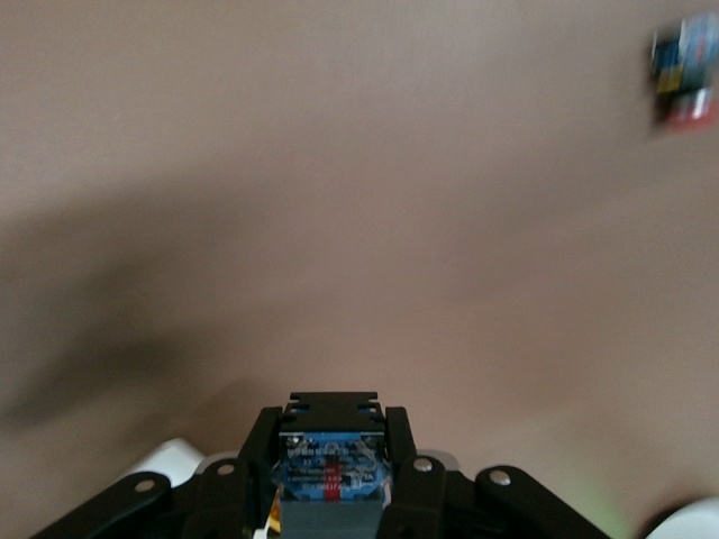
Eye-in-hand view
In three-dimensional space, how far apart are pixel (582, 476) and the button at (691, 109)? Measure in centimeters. 40.5
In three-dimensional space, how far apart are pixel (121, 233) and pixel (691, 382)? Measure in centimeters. 60.1
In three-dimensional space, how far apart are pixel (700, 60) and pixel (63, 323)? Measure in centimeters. 55.4
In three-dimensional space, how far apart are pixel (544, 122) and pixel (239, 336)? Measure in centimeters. 31.9
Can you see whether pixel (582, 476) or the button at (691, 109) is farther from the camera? pixel (582, 476)
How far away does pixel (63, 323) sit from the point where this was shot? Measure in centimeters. 35.3
